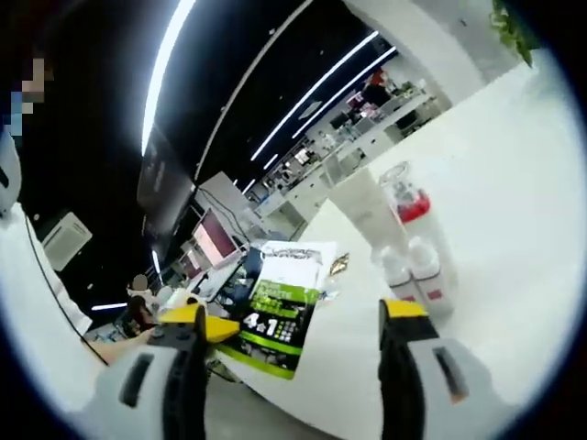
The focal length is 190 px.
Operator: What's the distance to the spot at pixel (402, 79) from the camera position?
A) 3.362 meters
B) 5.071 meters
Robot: A
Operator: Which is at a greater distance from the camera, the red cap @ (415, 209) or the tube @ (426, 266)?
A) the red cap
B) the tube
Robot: A
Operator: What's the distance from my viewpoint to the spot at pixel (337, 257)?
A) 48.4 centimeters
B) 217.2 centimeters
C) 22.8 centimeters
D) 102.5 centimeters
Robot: A
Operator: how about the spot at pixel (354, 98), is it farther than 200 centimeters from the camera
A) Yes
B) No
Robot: A
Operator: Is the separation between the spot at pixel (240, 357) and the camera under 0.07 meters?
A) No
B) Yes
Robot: A
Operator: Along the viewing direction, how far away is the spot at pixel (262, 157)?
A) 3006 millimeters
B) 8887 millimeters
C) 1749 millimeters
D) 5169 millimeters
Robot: D
